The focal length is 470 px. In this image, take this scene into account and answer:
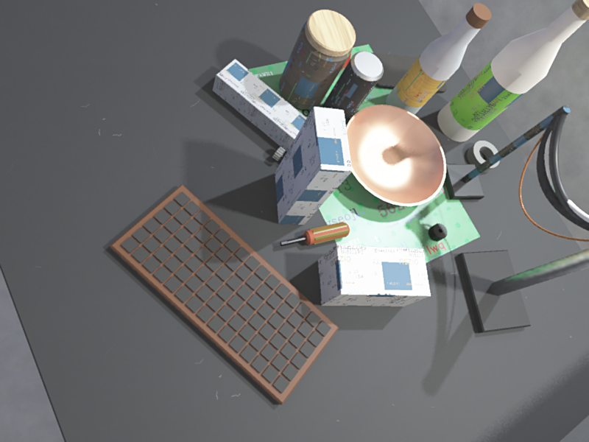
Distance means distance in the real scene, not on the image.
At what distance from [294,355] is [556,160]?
448 mm

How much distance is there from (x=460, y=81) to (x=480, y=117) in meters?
0.167

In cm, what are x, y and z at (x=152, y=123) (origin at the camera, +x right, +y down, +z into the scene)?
(-21.3, -14.6, 69.8)

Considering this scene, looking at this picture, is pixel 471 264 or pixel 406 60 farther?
pixel 406 60

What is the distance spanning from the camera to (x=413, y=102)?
2.635 feet

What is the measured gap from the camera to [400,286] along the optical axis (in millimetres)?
638

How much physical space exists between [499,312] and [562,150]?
0.521 meters

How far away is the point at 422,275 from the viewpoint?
65.6 centimetres

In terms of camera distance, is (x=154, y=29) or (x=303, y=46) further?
(x=154, y=29)

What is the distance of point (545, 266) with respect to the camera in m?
0.657

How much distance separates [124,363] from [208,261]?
6.36 inches

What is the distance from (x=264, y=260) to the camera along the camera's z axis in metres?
0.660

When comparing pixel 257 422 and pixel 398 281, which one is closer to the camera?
pixel 257 422

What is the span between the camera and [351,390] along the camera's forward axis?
644 mm

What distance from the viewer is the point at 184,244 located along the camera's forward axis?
0.632m

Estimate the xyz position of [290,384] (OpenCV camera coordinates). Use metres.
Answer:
(-0.005, 0.213, 0.607)

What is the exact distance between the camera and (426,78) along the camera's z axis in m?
0.752

